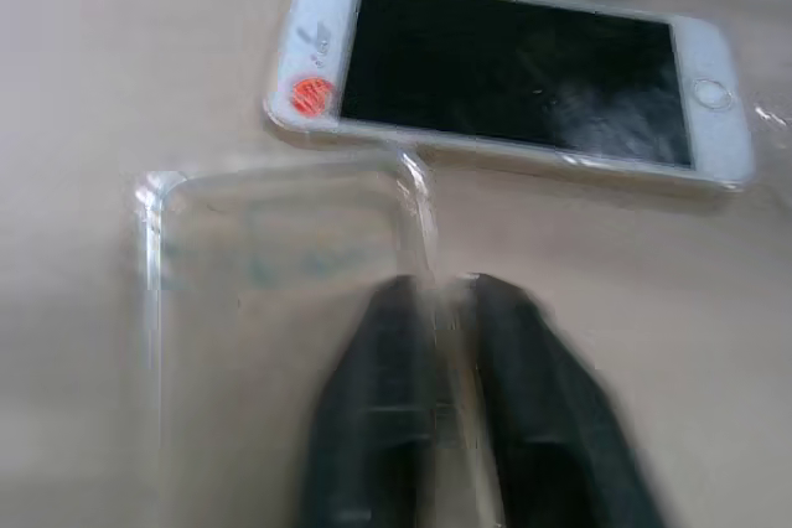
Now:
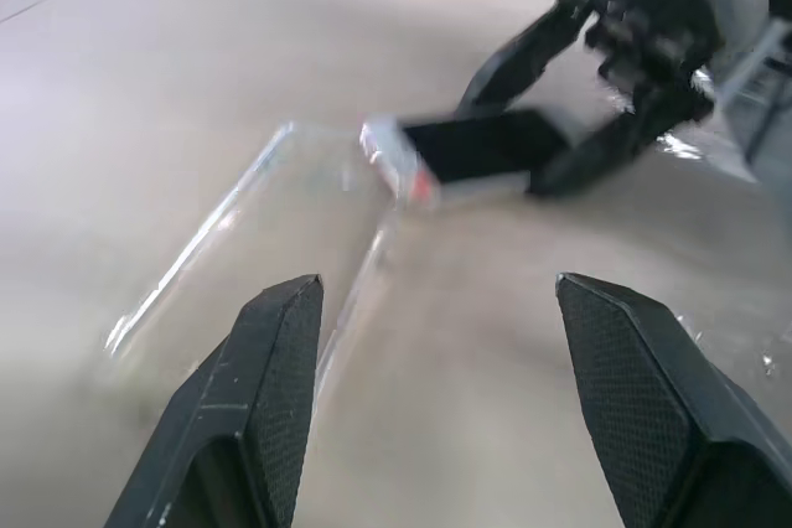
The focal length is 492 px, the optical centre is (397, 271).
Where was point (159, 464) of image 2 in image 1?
on the gripper
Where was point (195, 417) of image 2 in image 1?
on the gripper
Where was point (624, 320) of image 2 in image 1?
on the gripper
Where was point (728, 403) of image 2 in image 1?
on the gripper
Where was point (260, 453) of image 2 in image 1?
on the gripper
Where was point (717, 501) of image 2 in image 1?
on the gripper
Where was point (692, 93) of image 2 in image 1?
out of view
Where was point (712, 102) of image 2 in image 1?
out of view
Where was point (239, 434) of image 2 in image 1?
on the gripper
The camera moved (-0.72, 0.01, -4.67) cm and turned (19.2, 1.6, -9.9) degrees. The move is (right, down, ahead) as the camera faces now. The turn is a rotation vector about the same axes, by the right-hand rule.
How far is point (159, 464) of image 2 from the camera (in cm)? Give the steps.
Match in image 1: it moves with the camera, so can't triangulate
Depth ≈ 5.6 cm
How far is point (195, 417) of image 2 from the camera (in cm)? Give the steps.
Match in image 1: it moves with the camera, so can't triangulate
Depth ≈ 6.0 cm
